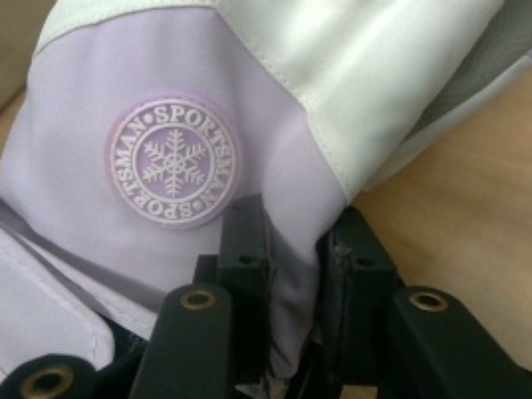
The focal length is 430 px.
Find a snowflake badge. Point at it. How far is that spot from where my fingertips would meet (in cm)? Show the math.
Where the fingertips would meet: pixel (279, 239), depth ≈ 11.2 cm
Snowflake badge: pixel (169, 161), depth ≈ 9.0 cm
Forward = object depth - fingertip depth = 9.0 - 11.2 = -2.2 cm
Right of the fingertips ≈ -2.5 cm
Down from the fingertips ≈ -1.7 cm
Total distance = √(forward² + right² + down²) = √((-2.2)² + (-2.5)² + (-1.7)²) = 3.7 cm
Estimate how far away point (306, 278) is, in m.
0.091
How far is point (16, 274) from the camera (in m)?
0.091
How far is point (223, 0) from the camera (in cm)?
8.5
